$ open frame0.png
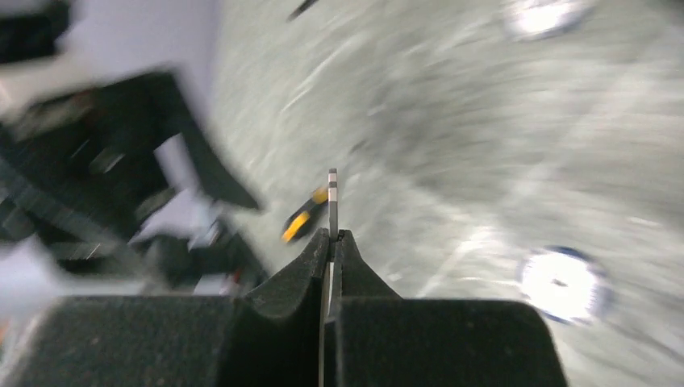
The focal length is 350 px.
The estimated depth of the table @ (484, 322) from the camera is 3.2 centimetres.
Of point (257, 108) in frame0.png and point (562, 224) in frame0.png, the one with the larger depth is point (257, 108) in frame0.png.
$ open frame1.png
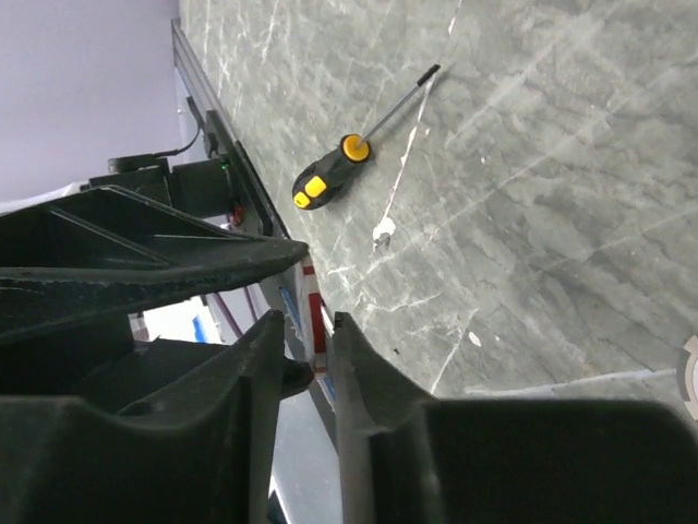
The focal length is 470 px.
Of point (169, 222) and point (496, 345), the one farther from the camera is point (496, 345).
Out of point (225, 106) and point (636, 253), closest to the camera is point (636, 253).
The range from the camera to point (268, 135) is 40.9 centimetres.
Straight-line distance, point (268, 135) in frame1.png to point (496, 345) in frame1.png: 28.1 centimetres.
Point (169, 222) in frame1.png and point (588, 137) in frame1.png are 13.5 centimetres apart.
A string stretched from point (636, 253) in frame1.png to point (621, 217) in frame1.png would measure 1.1 centimetres.
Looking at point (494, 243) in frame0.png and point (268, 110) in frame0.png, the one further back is point (268, 110) in frame0.png.
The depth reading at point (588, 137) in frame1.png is 14.8 centimetres.
